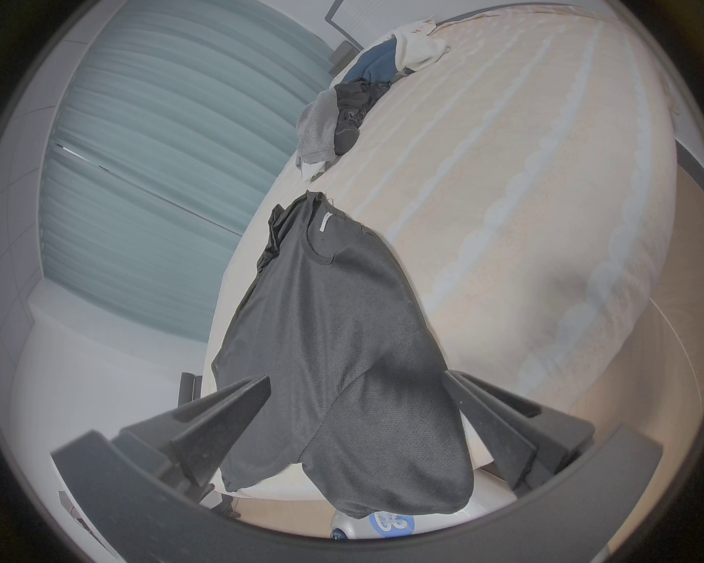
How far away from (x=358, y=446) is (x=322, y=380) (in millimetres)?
70

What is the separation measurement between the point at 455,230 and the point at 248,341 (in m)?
0.40

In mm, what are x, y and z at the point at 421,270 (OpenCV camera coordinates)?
(54, -9, 141)

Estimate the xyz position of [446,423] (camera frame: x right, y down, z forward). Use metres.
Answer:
(0.054, 0.081, 0.086)

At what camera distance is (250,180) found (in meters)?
1.30

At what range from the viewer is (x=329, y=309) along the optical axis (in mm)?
200

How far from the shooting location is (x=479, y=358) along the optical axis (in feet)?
0.30

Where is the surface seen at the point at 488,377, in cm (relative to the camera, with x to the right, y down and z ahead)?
(7.6, 5.3, 8.4)

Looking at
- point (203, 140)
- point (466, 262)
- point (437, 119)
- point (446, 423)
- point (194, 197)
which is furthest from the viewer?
point (194, 197)

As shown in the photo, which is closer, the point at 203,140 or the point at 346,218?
the point at 346,218

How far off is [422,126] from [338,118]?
25.4cm

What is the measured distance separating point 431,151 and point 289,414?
1.094ft

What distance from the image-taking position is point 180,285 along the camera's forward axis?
1.57 meters

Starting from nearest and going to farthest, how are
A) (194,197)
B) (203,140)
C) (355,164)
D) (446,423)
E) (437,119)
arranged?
(446,423)
(437,119)
(355,164)
(203,140)
(194,197)

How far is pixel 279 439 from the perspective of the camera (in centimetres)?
17.8

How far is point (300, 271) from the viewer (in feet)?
0.93

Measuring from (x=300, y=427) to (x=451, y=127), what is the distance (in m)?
0.37

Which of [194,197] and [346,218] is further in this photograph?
[194,197]

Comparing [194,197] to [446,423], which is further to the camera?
[194,197]

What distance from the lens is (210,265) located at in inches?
62.59

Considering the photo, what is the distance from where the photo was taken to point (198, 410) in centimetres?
4.9

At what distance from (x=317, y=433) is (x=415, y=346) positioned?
12.2 centimetres

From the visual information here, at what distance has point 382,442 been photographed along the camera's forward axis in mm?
104
